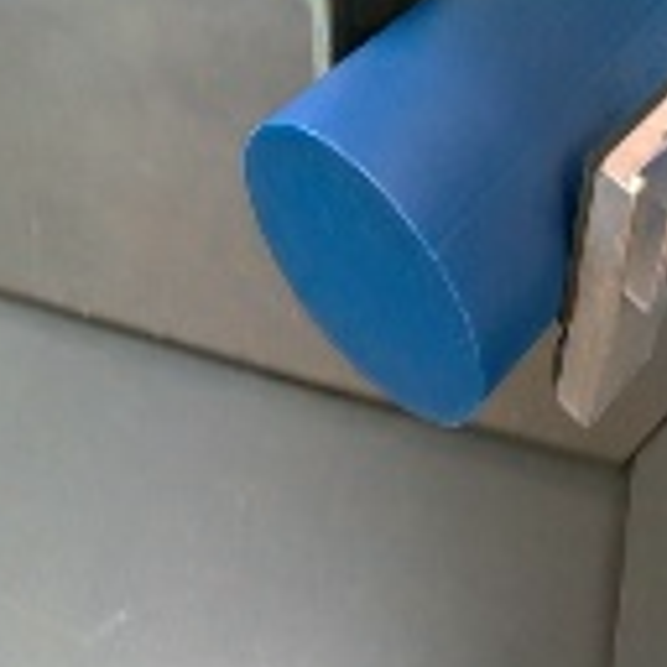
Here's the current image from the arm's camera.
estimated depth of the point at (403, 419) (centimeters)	32.8
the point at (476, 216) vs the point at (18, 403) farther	point at (18, 403)
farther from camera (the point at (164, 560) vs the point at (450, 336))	point at (164, 560)
